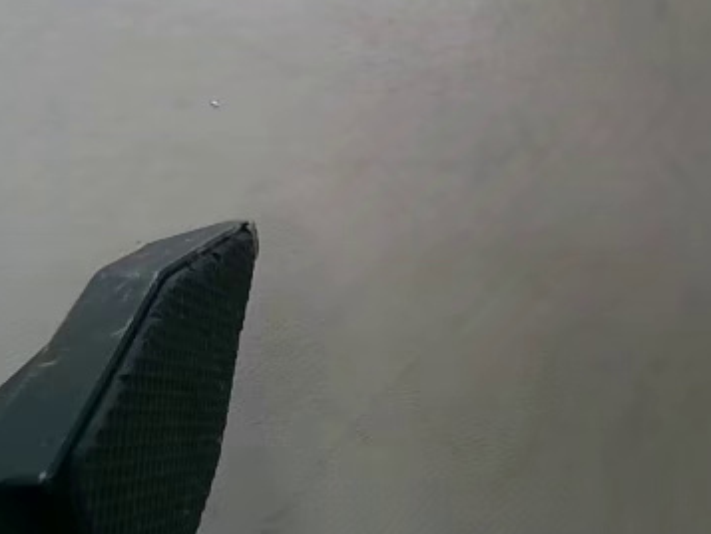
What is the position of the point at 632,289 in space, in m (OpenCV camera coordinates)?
(0.040, 0.003, 0.111)

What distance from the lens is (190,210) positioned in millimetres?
121

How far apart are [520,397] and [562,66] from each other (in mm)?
62

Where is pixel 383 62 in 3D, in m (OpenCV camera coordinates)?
(0.005, -0.036, 0.135)

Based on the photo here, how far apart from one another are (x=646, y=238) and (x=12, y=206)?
0.309ft

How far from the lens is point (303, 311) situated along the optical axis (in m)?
0.113

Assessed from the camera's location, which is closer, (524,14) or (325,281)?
(325,281)

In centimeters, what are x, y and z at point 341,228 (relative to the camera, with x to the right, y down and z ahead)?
(-0.2, -0.6, 11.9)

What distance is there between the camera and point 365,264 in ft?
0.382

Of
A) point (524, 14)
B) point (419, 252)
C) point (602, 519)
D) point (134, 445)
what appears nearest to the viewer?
point (134, 445)

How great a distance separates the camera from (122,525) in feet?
0.222

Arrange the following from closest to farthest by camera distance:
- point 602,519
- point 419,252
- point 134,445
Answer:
1. point 134,445
2. point 602,519
3. point 419,252

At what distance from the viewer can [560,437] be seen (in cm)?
10.2

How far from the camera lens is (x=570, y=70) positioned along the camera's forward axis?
0.438ft

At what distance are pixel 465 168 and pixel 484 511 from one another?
5.3 cm

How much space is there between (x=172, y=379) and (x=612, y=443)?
5.7cm

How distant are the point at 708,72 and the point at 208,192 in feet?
0.294

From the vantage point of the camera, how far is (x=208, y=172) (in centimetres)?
12.4

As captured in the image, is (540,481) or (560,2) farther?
(560,2)

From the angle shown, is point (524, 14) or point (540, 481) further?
point (524, 14)

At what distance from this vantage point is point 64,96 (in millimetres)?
131

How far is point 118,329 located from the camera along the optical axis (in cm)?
7.2

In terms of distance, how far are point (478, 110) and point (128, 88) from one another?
58mm
